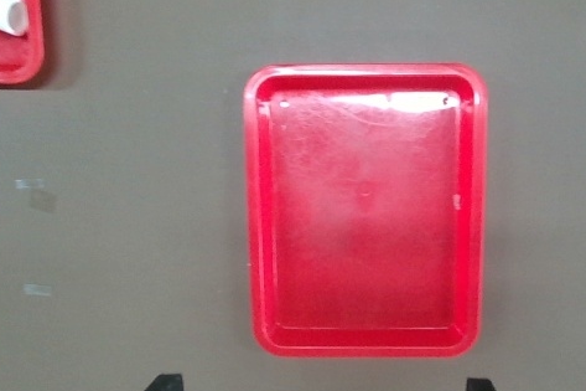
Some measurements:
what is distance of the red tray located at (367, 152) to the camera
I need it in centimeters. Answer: 55.5 cm
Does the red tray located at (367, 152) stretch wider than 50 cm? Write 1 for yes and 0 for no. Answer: 0
